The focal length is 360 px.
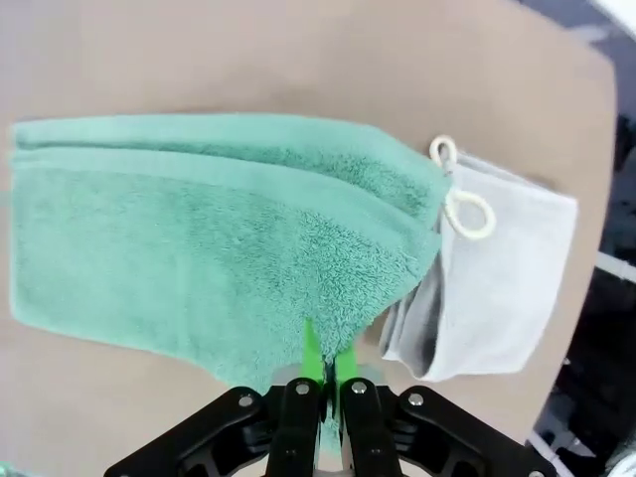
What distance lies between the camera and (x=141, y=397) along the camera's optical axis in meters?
0.291

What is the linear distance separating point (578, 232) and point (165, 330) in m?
0.425

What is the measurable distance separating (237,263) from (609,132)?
0.423m

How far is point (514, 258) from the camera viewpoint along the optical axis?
285 millimetres

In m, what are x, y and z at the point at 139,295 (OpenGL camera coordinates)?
(-0.137, -0.040, -0.251)

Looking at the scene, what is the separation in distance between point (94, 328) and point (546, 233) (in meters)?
0.407

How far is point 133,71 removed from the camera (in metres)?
0.223

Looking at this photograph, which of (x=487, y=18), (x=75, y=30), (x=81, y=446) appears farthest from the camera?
(x=81, y=446)

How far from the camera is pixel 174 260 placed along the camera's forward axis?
0.247 m

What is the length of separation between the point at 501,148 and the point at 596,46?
21.1 centimetres

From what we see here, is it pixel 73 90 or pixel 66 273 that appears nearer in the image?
pixel 73 90

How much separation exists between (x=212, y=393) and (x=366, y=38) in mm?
326

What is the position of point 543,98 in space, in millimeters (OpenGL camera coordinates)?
(215, 139, -284)

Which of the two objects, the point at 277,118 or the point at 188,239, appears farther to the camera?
the point at 188,239

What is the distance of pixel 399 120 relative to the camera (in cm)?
26.7

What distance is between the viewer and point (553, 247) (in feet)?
0.953

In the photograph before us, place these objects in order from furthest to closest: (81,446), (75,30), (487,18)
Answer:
(81,446) → (487,18) → (75,30)

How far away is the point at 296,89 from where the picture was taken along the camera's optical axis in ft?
0.816

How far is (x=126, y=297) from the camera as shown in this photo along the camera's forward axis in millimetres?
249

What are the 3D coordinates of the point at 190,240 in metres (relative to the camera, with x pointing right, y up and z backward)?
(-0.090, 0.002, -0.243)

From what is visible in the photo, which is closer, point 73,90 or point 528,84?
point 73,90

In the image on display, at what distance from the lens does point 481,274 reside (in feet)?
0.901

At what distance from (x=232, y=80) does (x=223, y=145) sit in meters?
0.054
